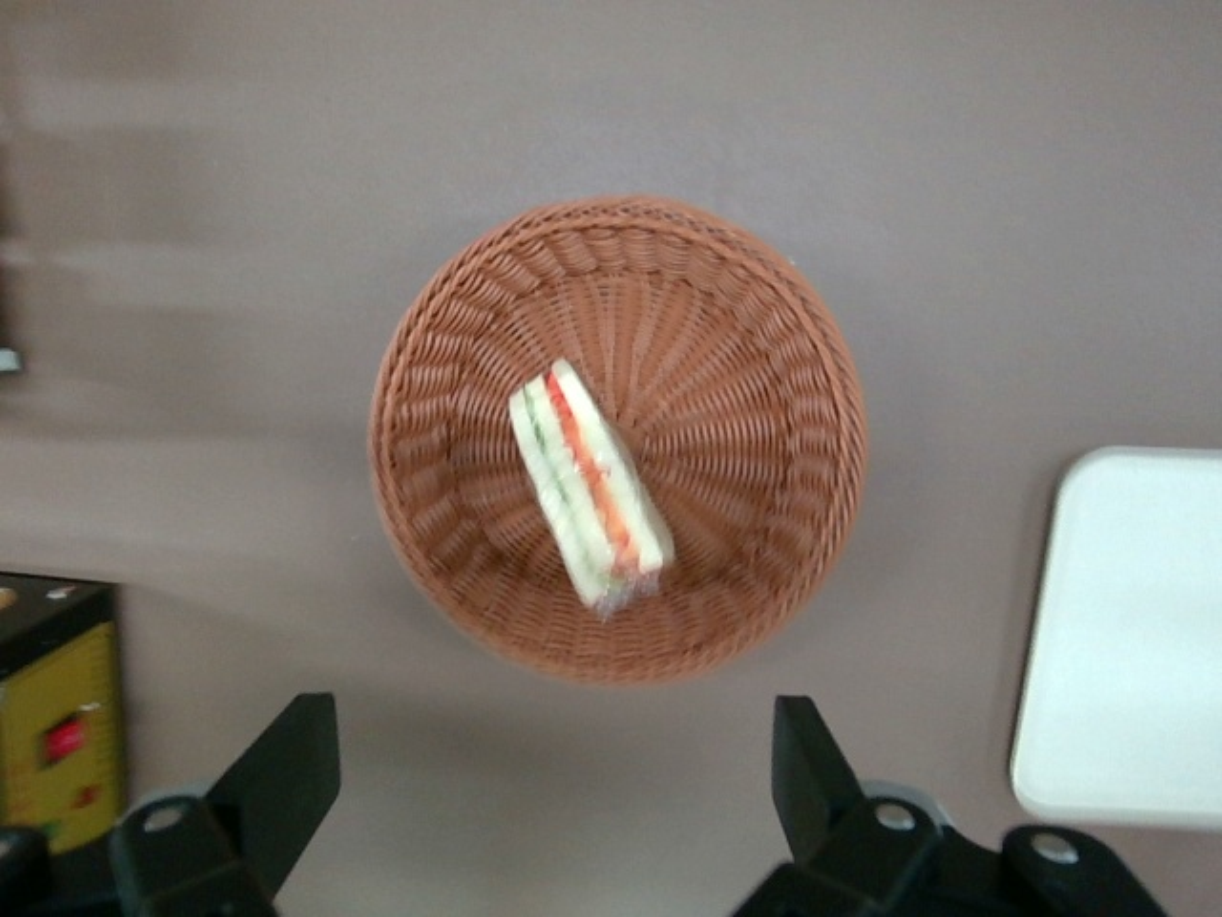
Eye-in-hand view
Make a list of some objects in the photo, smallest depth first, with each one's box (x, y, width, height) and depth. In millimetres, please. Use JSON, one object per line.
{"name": "wrapped sandwich", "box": [510, 359, 164, 258], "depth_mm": 384}
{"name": "brown wicker basket", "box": [370, 197, 497, 485], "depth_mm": 470}
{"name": "yellow and black box", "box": [0, 571, 126, 283], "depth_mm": 476}
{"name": "white plastic tray", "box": [1012, 447, 210, 380], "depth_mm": 520}

